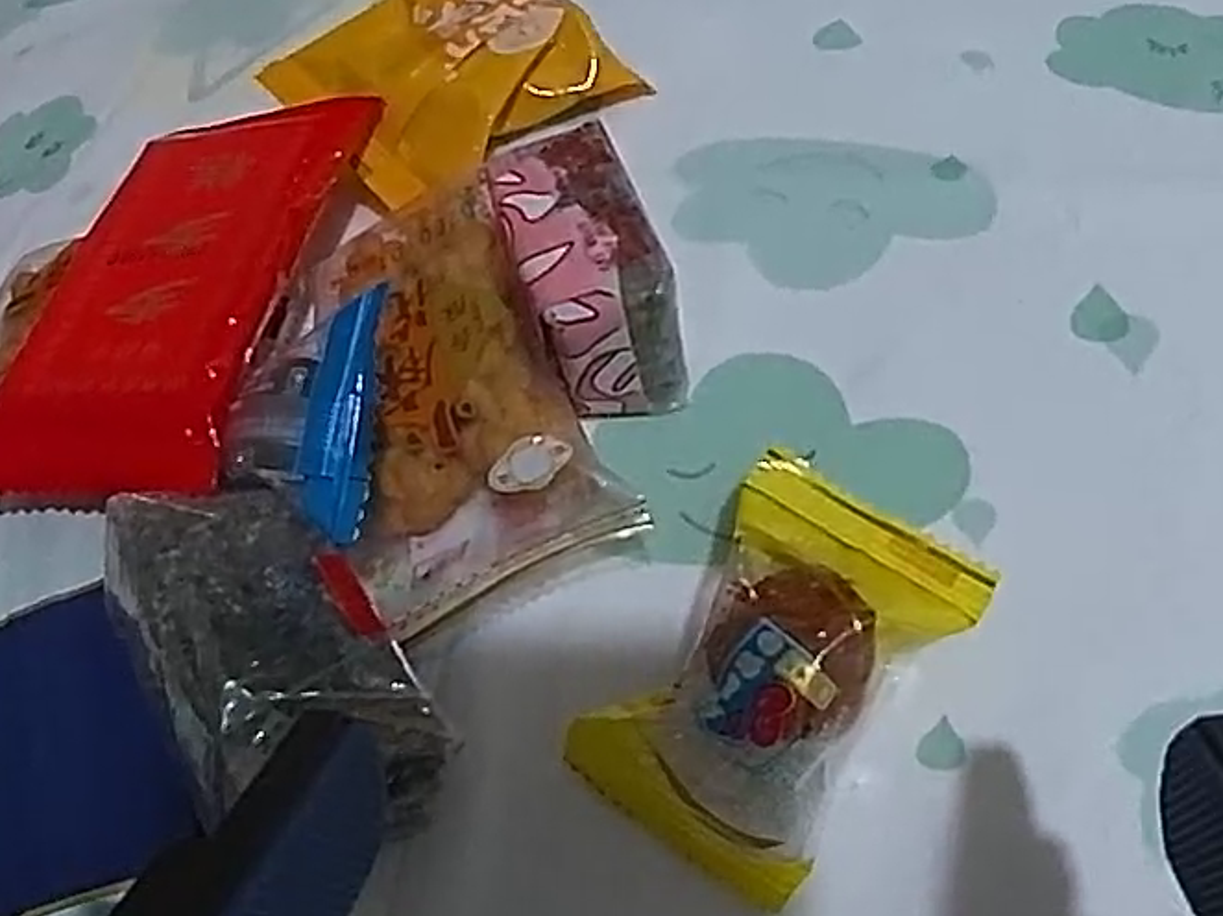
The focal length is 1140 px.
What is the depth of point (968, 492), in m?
0.19
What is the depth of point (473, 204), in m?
0.22
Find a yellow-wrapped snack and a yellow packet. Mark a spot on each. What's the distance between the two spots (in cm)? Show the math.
Yellow-wrapped snack: pixel (834, 591), depth ≈ 16.2 cm
Yellow packet: pixel (473, 58), depth ≈ 24.6 cm
Offset in the image plane ≈ 13.1 cm
Depth offset = 24.6 - 16.2 = 8.4 cm
Distance = sqrt(offset in the image plane^2 + depth offset^2) = sqrt(13.1^2 + 8.4^2) = 15.6 cm
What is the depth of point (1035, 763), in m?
0.16
